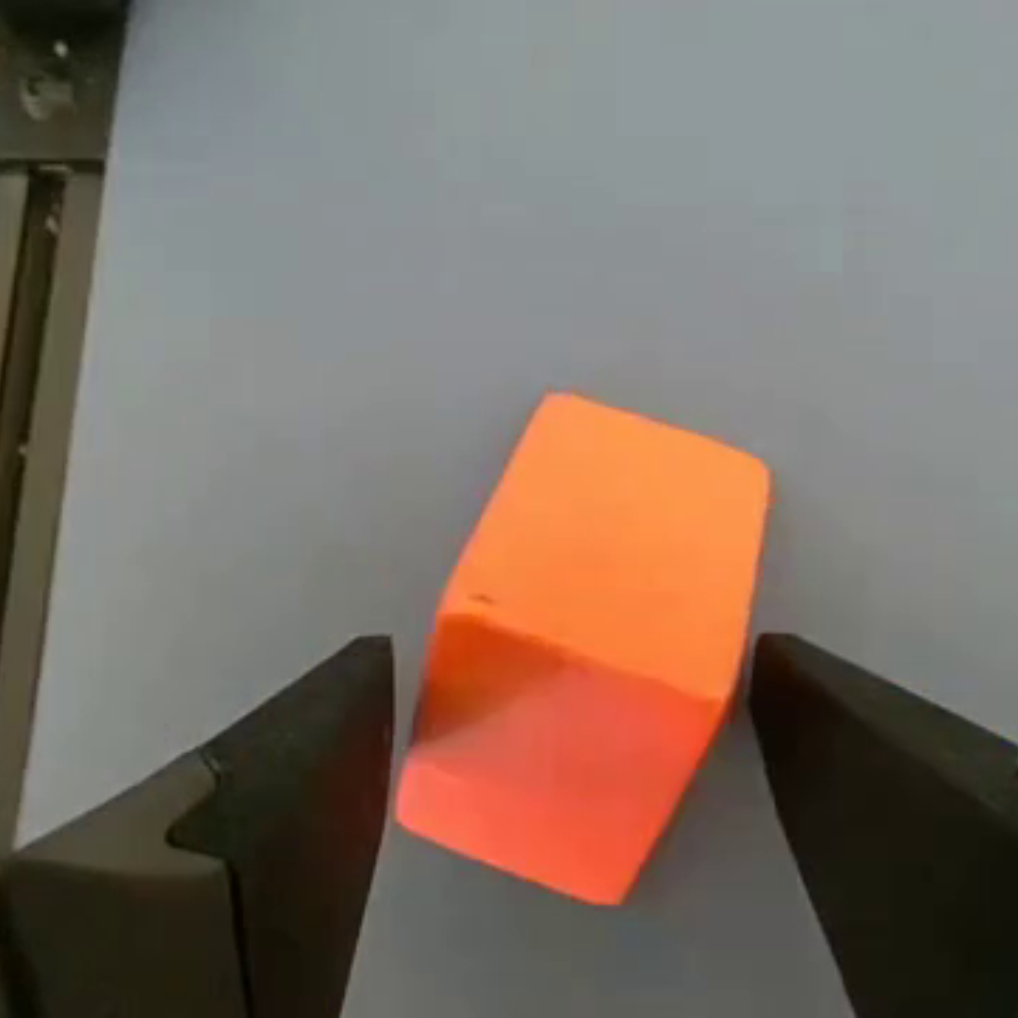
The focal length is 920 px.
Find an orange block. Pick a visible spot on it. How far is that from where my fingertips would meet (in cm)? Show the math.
Where the fingertips would meet: pixel (571, 669), depth ≈ 10.9 cm
Orange block: pixel (586, 648), depth ≈ 8.8 cm
Ahead = object depth − fingertip depth = 8.8 − 10.9 = -2.1 cm
Right of the fingertips ≈ -0.1 cm
Down from the fingertips ≈ -0.6 cm
Straight-line distance = √(ahead² + right² + down²) = √((-2.1)² + (-0.1)² + (-0.6)²) = 2.2 cm
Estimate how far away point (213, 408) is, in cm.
12.7
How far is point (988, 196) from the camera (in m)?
0.114
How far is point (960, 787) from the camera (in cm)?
6.7
